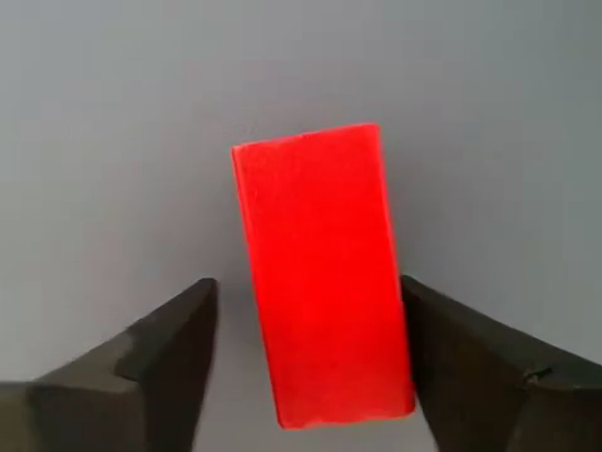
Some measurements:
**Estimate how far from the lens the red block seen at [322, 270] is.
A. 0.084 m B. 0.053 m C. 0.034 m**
A

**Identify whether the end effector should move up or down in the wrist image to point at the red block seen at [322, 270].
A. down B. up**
B

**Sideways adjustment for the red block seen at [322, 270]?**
0.002 m right

